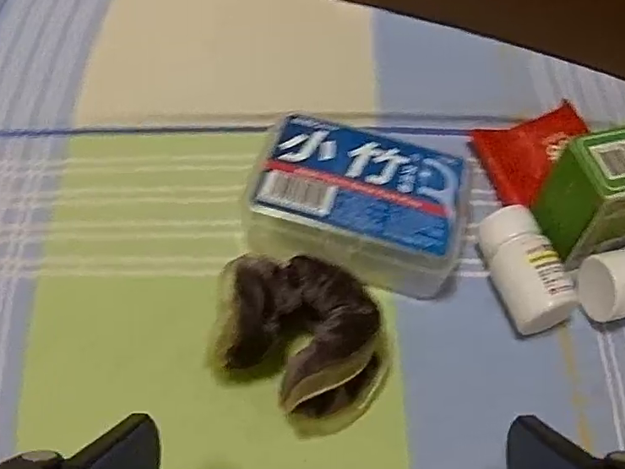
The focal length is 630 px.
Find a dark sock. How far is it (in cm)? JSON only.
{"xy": [335, 309], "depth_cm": 21.0}
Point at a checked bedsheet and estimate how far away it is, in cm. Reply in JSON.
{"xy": [30, 90], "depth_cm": 28.2}
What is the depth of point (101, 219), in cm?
25.5
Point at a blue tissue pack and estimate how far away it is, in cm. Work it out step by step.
Pixel: (364, 200)
Edge pixels: (255, 169), (466, 231)
Size in the image = √((466 - 255)² + (231 - 169)²) = 220 px
Physical size ≈ 8.3 cm
Depth = focal length · physical size / size in the image = 630 · 8.3 / 220 = 23.8 cm
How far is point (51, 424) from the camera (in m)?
0.21
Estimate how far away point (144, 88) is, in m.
0.29
